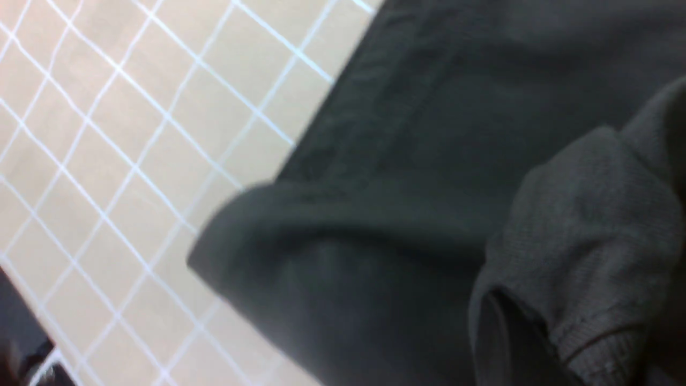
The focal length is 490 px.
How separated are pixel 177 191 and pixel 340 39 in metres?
0.134

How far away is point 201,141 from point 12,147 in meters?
0.171

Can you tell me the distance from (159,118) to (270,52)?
3.36 inches

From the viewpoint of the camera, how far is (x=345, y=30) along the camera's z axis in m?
0.264

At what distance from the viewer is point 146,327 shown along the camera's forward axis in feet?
1.025

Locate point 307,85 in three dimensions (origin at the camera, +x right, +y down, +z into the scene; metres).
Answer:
(-0.025, -0.065, 0.272)

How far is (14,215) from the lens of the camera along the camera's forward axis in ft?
1.167

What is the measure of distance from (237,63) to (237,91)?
0.017 metres

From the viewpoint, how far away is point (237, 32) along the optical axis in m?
0.285

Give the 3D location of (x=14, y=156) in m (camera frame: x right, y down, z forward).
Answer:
(-0.247, -0.033, 0.356)

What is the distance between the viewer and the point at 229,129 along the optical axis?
28.6 centimetres

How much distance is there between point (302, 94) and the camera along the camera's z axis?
272mm

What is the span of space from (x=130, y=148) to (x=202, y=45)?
83 millimetres

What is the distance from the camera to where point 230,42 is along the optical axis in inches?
11.28

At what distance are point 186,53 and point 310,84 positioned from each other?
86 mm

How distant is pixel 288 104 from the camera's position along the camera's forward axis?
0.275m

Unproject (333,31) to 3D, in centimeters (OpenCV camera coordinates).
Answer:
(-1.1, -9.3, 26.6)

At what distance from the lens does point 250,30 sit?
282mm
